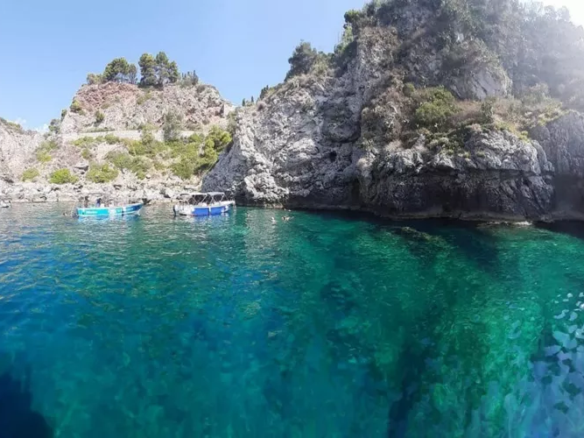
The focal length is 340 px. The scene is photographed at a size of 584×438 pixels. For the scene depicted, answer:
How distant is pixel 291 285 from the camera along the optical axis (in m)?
15.7

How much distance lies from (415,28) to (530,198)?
23.1m

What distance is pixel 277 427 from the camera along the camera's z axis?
289 inches

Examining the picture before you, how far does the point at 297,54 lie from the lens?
57290 mm

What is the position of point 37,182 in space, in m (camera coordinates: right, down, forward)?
(-48.66, -6.93, 63.63)

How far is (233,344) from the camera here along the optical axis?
1052cm

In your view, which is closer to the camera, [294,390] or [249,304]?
[294,390]

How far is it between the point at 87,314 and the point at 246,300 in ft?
19.4

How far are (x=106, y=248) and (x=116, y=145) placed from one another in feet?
199

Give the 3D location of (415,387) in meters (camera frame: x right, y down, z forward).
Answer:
(3.13, 4.28, 8.52)

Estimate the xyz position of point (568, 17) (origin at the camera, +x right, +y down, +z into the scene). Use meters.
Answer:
(28.70, -20.85, 34.98)

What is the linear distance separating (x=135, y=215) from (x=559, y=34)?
49929 millimetres

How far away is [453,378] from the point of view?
887 cm

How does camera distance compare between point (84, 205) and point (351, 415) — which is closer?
point (351, 415)

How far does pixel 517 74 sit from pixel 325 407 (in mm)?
40590

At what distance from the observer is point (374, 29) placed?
40383 millimetres

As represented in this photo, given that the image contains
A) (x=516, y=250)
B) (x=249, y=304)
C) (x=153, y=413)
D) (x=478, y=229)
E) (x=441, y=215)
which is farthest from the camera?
(x=441, y=215)

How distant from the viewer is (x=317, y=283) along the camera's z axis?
1581 centimetres

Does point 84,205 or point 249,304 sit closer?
point 249,304

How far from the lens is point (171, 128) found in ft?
258

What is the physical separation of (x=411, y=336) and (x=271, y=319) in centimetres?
480

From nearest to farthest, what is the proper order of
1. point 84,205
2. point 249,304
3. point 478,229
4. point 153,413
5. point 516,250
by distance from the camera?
1. point 153,413
2. point 249,304
3. point 516,250
4. point 478,229
5. point 84,205

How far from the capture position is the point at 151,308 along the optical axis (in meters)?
13.0
